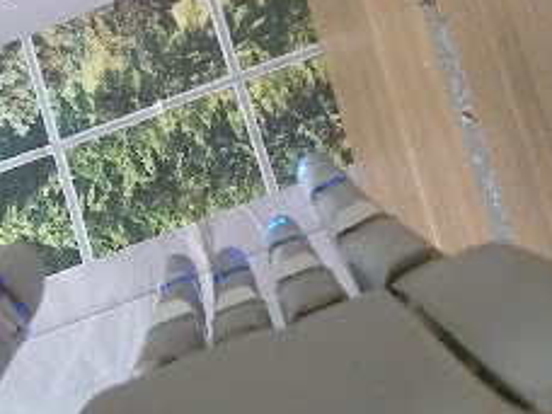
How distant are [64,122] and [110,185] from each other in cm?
7.8

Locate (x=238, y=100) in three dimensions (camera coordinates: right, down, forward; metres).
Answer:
(-0.041, -0.100, 0.557)

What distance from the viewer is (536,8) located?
0.215m

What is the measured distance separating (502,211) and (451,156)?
51mm

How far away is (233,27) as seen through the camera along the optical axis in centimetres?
56.1

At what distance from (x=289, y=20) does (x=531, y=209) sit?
371 mm

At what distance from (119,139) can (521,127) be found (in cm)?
40.1

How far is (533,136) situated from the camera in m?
0.240

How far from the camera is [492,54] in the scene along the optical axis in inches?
9.96

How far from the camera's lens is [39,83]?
54.3cm

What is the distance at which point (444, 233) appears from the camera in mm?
369

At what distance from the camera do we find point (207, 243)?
0.541 meters

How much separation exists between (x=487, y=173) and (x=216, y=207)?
0.308 m

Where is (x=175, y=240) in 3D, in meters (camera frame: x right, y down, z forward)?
(-0.104, 0.031, 0.538)

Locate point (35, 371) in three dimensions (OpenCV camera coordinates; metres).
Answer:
(-0.240, 0.150, 0.513)

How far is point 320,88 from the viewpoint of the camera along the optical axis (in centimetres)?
56.4

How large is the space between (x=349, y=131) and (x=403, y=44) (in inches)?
7.48

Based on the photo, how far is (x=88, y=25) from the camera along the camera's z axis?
1.811 ft
